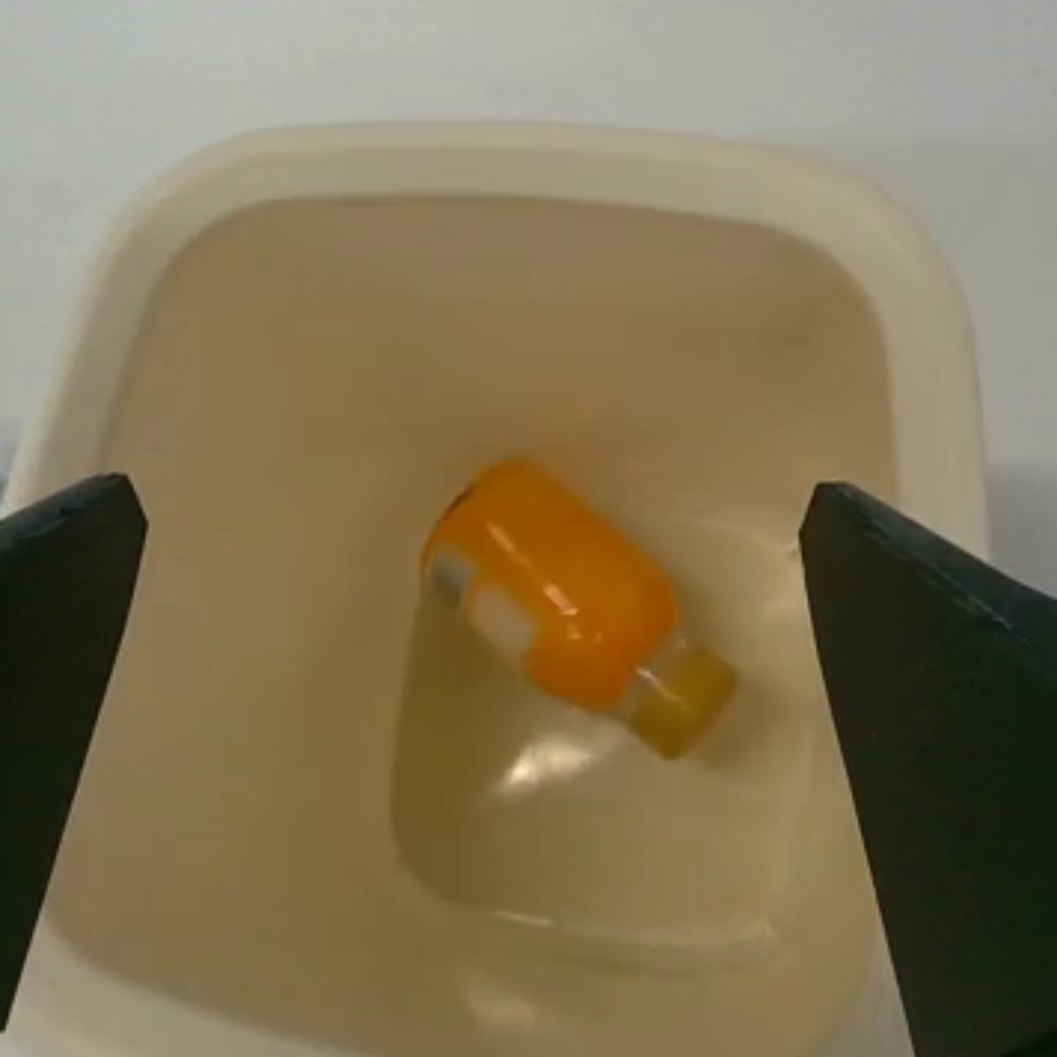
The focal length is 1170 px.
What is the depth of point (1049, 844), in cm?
7.9
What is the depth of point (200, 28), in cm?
65.8
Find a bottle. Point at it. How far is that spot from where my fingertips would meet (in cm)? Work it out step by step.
Where the fingertips would meet: at (464, 506), depth ~ 14.9 cm
Bottle: at (547, 580), depth ~ 41.1 cm
Ahead = object depth - fingertip depth = 41.1 - 14.9 = 26.2 cm
Right of the fingertips ~ 1.9 cm
Down from the fingertips ~ 6.0 cm
Distance = sqrt(ahead**2 + right**2 + down**2) = sqrt(26.2**2 + 1.9**2 + 6.0**2) = 26.9 cm
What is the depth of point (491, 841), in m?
0.459
